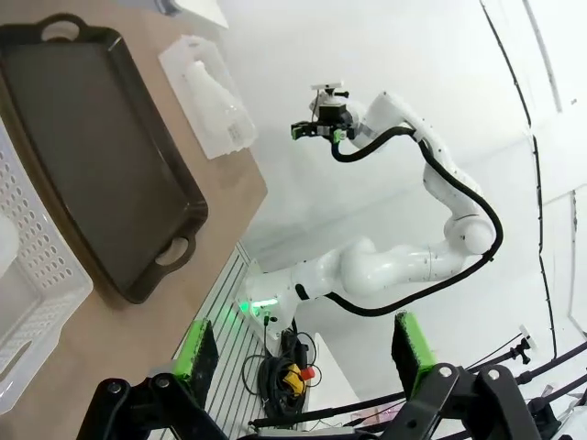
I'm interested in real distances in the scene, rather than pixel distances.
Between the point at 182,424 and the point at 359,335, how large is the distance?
2.06m

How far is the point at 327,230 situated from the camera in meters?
1.81

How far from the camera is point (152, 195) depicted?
48.6 centimetres

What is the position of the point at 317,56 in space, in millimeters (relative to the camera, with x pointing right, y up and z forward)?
(113, 762, 1381)

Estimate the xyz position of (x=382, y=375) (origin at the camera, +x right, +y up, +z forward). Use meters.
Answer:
(0.618, -1.038, 2.074)

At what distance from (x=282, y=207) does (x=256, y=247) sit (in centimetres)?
28.7

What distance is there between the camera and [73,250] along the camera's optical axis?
1.032 feet

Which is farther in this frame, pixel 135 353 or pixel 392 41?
pixel 392 41

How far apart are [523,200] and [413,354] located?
72.63 inches

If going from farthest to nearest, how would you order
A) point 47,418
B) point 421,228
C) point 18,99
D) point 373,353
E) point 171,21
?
point 373,353 → point 421,228 → point 171,21 → point 18,99 → point 47,418

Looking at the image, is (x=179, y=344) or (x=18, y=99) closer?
(x=18, y=99)

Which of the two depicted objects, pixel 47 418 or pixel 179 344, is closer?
pixel 47 418

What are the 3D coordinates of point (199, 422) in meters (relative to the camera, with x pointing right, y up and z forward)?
(-0.026, -0.055, 0.079)

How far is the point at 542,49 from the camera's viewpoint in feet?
3.77

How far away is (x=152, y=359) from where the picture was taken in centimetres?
36.4

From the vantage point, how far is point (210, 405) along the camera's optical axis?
0.62 meters

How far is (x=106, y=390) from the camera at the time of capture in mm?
86

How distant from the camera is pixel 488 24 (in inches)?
45.38

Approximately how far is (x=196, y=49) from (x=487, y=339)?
228.5 centimetres

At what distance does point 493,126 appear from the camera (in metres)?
1.38

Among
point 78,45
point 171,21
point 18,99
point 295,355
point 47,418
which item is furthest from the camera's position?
point 295,355

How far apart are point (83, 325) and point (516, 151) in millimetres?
1816

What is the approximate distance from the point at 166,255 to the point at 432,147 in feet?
1.87
